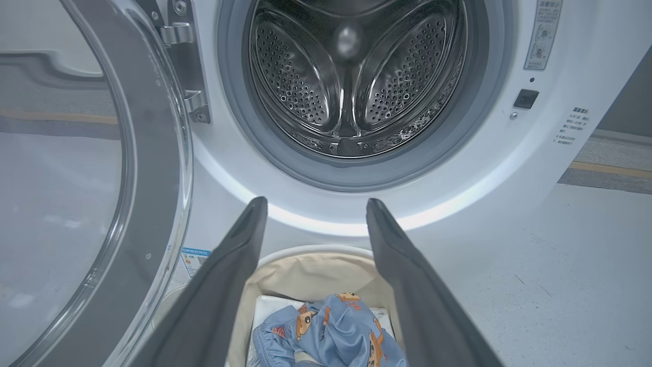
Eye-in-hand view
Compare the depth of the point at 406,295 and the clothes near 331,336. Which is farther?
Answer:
the clothes near 331,336
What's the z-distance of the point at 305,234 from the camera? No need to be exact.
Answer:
17 in
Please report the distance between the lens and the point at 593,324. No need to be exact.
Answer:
22 in
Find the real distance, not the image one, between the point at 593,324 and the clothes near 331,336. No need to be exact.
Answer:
28 in
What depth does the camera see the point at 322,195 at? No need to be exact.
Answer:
16 in
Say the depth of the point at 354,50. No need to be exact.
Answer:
22 in
